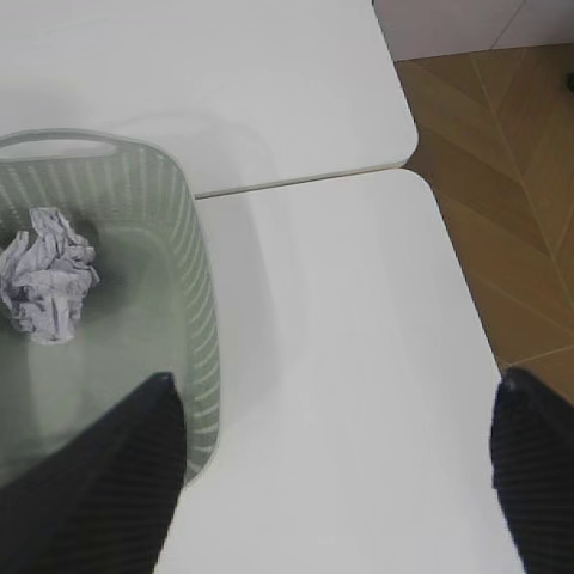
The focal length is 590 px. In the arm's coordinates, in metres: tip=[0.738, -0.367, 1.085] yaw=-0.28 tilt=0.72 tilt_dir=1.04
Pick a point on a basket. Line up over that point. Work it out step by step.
Basket: pixel (197, 275)
Where the gripper would land: (235, 415)
Offset right in the image ≈ -0.030 m
Offset up in the image ≈ 0.086 m
Image right, in the arm's axes = (cos(yaw), sin(yaw)) = (cos(-0.28), sin(-0.28)) = (0.961, -0.276)
Image up, in the arm's axes = (-sin(yaw), cos(yaw)) = (0.276, 0.961)
Move = offset right * image right + offset up * image up = -0.030 * (0.961, -0.276) + 0.086 * (0.276, 0.961) = (-0.005, 0.091) m
Target = tip + move = (0.738, -0.367) + (-0.005, 0.091) = (0.733, -0.276) m
Length of the move = sqrt((-0.005)^2 + 0.091^2) = 0.091 m
Lined up to begin with (within 0.02 m)? 0.091 >= 0.02, so no
